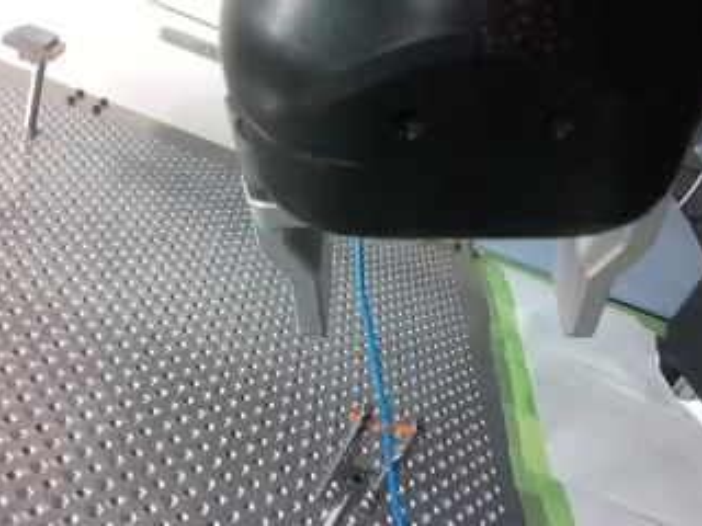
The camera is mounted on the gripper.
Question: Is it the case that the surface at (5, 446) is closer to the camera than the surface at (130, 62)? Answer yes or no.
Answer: Yes.

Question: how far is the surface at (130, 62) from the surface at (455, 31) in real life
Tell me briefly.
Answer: About 116.3 cm, straight-line.

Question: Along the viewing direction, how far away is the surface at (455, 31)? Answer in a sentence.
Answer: It's about 7.0 cm away.

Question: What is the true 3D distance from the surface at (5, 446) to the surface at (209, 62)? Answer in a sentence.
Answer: They're about 101.3 cm apart.

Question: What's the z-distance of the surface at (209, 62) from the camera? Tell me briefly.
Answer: Looks like 130.3 cm.

